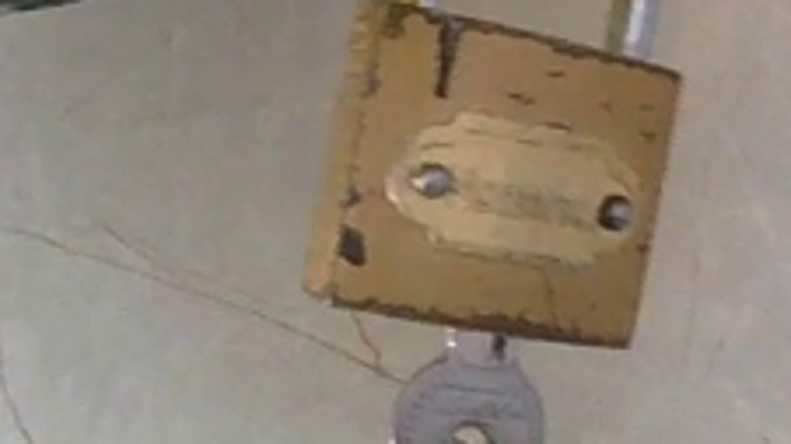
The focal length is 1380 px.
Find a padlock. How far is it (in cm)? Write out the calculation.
Position in the image: (498, 148)
Edge pixels: (346, 75), (670, 133)
Size in pixels = sqrt((670 - 346)^2 + (133 - 75)^2) = 329 px
Actual size ≈ 2.9 cm
Distance from the camera = focal length * actual size / size in pixels = 1380 * 2.9 / 329 = 12.2 cm
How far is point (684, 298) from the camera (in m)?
0.156
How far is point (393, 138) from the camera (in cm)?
11.4
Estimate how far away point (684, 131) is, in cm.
16.4
